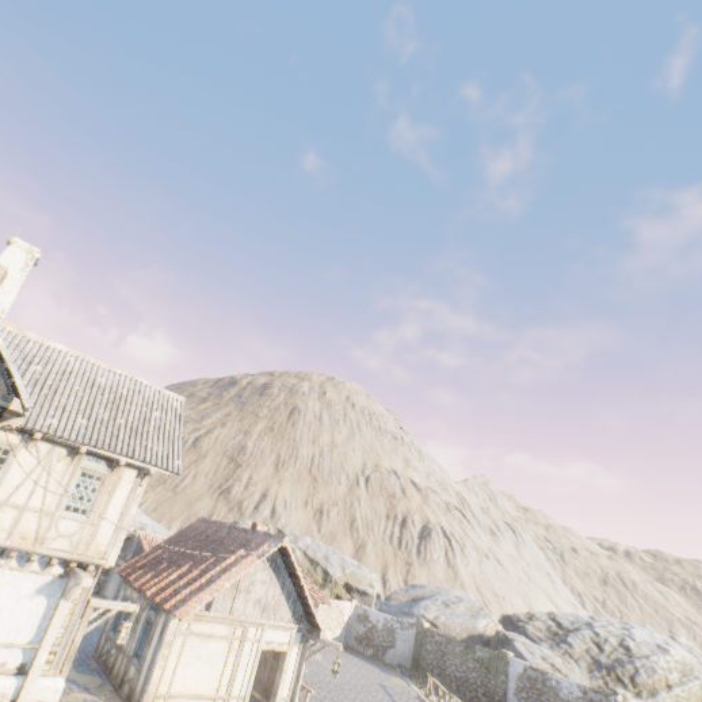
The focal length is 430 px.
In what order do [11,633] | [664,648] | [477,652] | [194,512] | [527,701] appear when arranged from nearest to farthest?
[11,633] → [527,701] → [477,652] → [664,648] → [194,512]

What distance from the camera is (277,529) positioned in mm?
40306

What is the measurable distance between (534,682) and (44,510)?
26755 mm

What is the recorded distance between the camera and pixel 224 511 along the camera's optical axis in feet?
188

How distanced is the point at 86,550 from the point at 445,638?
25.7 meters

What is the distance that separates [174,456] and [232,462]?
58593 mm

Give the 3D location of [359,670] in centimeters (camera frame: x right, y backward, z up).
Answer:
(50, -2598, -1983)

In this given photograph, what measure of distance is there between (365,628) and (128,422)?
2750 centimetres

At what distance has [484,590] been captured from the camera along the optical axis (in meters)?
56.9

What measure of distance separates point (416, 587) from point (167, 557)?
27.6 metres

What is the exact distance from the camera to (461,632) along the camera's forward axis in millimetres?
30893

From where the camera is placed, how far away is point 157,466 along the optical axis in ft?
44.0

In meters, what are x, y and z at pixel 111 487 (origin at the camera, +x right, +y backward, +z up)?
(-7.34, -12.75, -4.22)

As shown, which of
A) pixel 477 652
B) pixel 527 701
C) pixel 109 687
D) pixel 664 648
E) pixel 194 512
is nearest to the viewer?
pixel 109 687

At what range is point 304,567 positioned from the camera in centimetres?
3662

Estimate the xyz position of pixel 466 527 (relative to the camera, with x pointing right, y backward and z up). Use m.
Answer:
(19.24, -72.44, -29.98)

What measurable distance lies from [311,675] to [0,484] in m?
18.9

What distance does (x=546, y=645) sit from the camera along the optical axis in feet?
99.3

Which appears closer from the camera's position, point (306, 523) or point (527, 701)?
point (527, 701)

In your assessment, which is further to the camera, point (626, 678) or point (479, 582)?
point (479, 582)

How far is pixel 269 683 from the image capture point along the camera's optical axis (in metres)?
16.7

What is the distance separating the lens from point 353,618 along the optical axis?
32.9 metres
